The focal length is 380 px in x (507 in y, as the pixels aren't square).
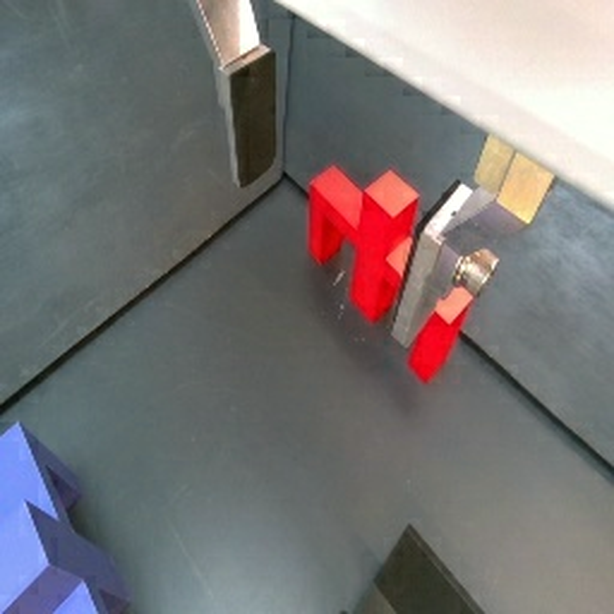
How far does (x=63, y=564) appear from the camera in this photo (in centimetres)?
18.0

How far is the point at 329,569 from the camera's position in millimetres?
259

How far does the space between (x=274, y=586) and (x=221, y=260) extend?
9.18 inches

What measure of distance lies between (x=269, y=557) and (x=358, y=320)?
0.568ft

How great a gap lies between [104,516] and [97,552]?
39 millimetres

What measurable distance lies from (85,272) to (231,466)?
18.3 centimetres

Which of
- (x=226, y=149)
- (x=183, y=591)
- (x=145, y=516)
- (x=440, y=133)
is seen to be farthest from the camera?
(x=226, y=149)

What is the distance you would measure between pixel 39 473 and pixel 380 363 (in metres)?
0.256

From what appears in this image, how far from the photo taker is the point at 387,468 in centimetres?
29.1

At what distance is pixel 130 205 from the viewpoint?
13.65 inches

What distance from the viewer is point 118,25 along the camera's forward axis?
33.5 cm

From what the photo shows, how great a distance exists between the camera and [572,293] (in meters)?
0.272

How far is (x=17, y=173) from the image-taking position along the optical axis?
0.301m

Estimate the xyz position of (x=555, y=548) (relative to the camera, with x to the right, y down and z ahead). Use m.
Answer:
(0.183, 0.128, 0.266)

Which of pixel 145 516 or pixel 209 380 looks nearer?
pixel 145 516

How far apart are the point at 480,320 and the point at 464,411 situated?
0.217ft

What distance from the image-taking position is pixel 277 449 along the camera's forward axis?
29.7 centimetres

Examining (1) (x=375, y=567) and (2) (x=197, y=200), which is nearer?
(1) (x=375, y=567)

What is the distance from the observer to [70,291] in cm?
32.4

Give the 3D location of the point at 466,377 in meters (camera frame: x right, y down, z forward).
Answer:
(0.147, 0.045, 0.329)

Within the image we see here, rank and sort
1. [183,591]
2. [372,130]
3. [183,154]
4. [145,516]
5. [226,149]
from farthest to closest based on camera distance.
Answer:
[226,149], [183,154], [372,130], [145,516], [183,591]

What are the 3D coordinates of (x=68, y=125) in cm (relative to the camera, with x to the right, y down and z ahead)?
(-19.8, -11.8, 31.8)
